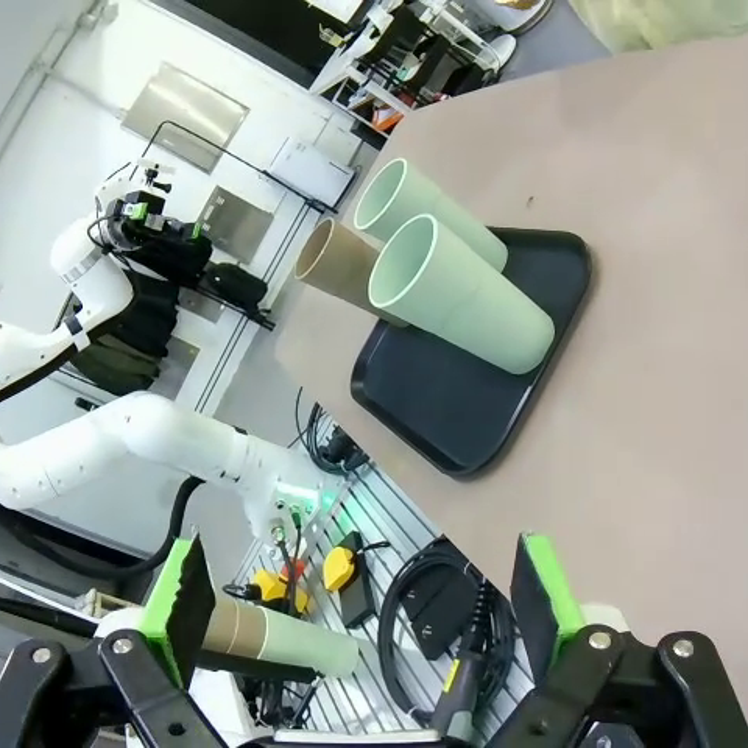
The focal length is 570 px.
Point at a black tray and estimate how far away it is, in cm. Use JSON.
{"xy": [446, 401], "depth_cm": 59.7}
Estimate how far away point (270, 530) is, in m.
1.01
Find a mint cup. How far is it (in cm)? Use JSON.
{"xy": [429, 279], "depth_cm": 41.9}
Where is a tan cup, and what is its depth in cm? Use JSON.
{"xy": [335, 264], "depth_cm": 63.3}
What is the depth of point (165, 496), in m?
4.39
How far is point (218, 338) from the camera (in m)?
4.35
